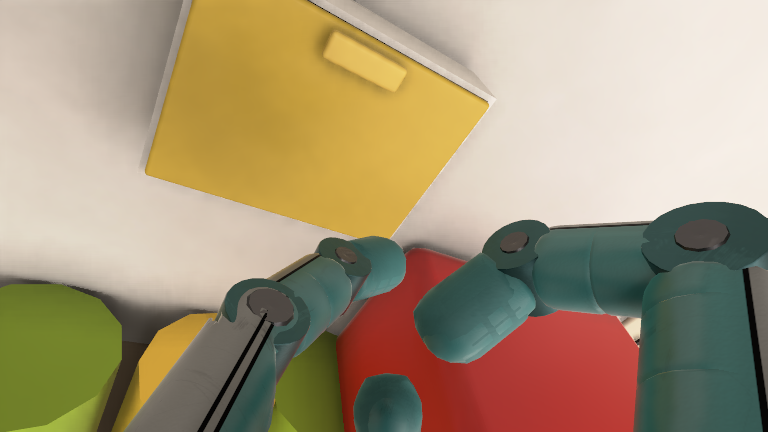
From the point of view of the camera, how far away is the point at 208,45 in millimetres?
160

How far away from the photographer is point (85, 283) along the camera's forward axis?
0.29 meters

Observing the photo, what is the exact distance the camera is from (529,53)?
0.23 meters

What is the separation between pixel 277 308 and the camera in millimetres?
84

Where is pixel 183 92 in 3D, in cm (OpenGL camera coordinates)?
(-8.3, 5.1, -17.0)

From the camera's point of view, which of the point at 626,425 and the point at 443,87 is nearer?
the point at 443,87

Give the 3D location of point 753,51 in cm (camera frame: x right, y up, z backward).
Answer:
(23.5, 10.5, -26.1)

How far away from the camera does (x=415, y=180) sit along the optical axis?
0.22 metres

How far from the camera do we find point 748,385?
0.05 m

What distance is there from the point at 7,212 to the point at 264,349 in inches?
10.37

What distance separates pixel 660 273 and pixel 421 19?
183 millimetres

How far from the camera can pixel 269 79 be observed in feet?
0.57

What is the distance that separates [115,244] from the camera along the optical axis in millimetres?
271

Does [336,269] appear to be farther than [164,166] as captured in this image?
No

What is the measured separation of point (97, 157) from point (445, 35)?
0.20 metres

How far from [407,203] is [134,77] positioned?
155 mm

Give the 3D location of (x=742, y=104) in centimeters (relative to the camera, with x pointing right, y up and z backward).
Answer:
(25.2, 7.8, -28.8)

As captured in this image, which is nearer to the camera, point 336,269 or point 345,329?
point 336,269

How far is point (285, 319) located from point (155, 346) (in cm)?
25.6

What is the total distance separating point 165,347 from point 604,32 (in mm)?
348

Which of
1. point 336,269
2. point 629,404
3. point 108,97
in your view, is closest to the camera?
point 336,269

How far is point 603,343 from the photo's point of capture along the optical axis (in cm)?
35.1

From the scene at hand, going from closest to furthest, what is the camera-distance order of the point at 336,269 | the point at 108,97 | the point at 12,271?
the point at 336,269
the point at 108,97
the point at 12,271
